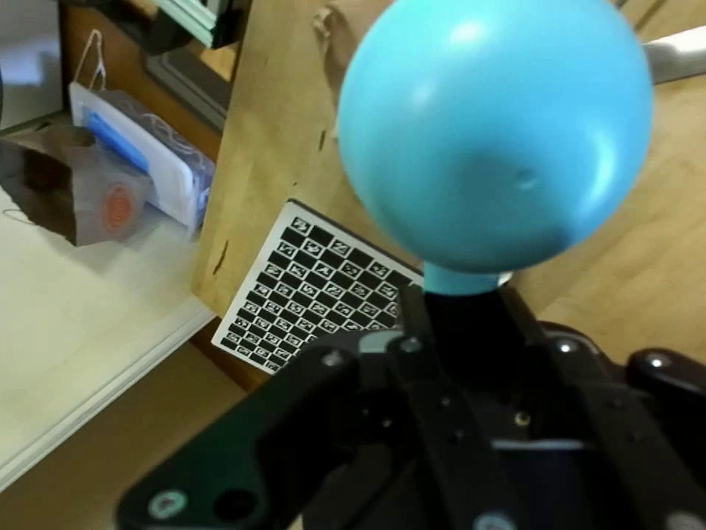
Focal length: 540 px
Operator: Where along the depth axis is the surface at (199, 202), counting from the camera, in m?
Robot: 1.893 meters.
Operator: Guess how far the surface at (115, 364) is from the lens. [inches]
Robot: 71.8 inches.
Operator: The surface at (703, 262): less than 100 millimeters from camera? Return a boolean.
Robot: False
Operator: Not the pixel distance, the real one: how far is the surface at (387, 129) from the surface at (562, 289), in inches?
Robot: 14.4 inches.
